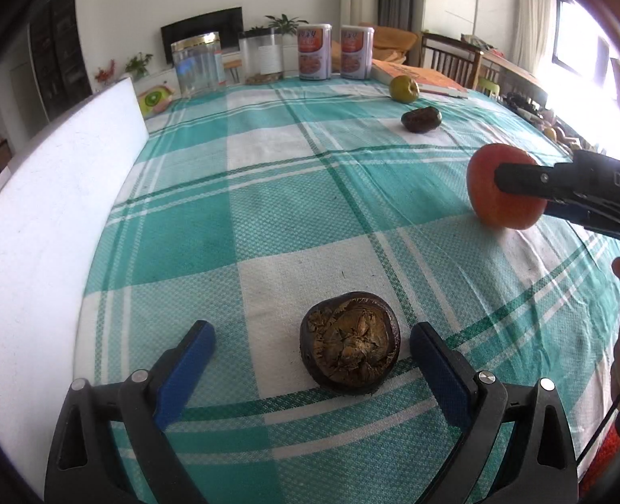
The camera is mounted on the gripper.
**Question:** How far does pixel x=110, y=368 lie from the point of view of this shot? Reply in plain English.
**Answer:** Its depth is about 9.3 cm.

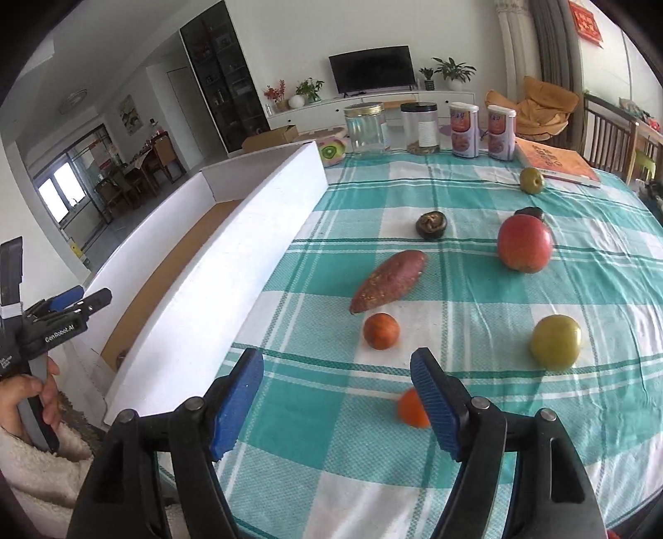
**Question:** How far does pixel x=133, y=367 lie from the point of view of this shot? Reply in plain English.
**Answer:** Its depth is about 14.8 cm.

